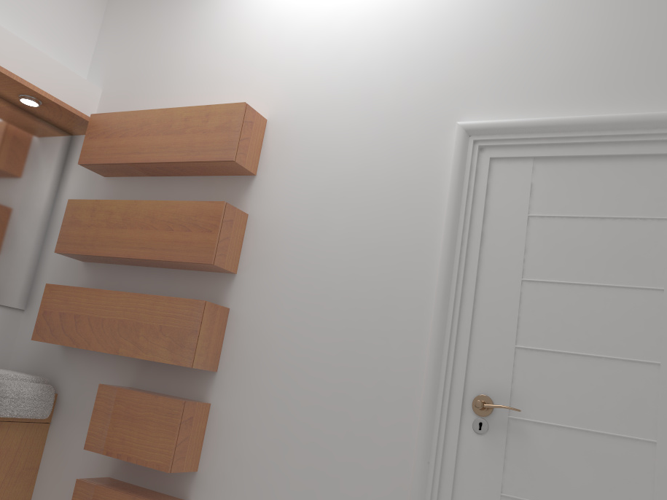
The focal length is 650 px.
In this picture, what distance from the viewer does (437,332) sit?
2.05 m

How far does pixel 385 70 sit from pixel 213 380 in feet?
4.43

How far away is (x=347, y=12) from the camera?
8.59 feet

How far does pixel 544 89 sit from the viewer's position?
2162 mm

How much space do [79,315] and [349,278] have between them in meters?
1.14

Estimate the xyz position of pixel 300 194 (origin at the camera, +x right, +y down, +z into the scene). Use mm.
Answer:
(-127, -215, 2487)

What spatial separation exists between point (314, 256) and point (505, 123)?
814 millimetres

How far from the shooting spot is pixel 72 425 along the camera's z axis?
8.83 feet

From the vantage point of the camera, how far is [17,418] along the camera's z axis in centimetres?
260

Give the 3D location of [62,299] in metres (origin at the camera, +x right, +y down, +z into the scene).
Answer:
(-1.13, 0.21, 2.68)

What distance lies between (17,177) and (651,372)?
2.67 m

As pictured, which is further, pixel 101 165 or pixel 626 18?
pixel 101 165

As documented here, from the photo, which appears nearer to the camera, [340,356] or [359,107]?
[340,356]

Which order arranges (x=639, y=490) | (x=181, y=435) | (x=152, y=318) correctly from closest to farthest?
1. (x=639, y=490)
2. (x=181, y=435)
3. (x=152, y=318)

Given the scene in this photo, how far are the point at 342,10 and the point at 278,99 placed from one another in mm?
448

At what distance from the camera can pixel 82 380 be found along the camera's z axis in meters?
2.73

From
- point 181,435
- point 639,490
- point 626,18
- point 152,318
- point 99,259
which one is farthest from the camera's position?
point 99,259

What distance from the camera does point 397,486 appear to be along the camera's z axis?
6.68 feet

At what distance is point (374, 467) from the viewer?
6.83 ft

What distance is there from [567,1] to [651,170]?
68 centimetres

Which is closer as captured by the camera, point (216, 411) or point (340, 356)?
point (340, 356)

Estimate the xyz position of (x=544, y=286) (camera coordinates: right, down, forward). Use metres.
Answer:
(0.65, 0.11, 2.00)

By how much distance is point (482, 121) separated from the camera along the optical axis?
217cm
